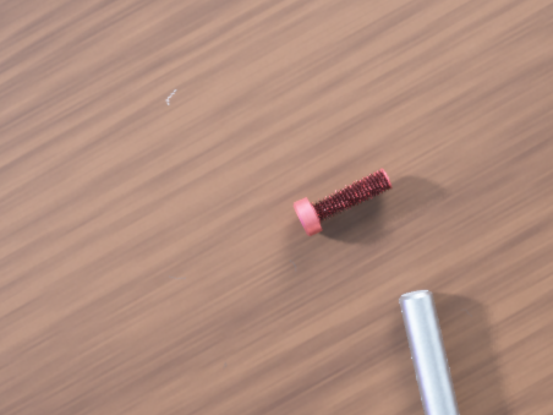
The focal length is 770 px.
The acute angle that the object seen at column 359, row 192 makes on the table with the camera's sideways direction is 26 degrees.
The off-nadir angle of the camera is 2 degrees.
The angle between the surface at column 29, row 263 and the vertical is 90 degrees.
